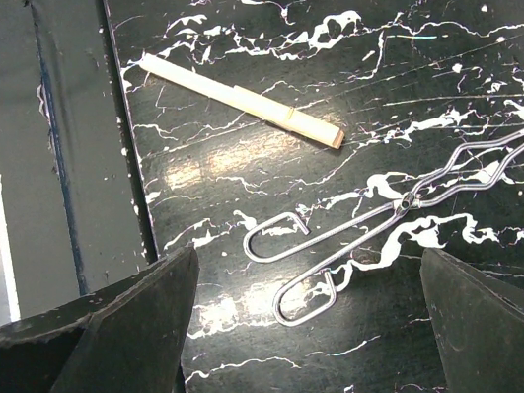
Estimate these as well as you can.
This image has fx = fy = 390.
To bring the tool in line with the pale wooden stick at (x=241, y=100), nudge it left.
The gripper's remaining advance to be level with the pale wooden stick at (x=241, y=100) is 168 mm.
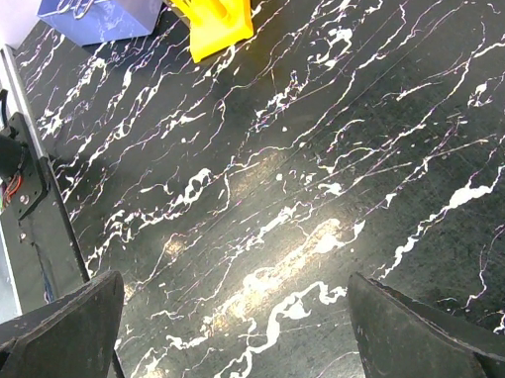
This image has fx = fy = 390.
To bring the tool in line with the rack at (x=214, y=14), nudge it left.
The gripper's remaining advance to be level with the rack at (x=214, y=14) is 361 mm.
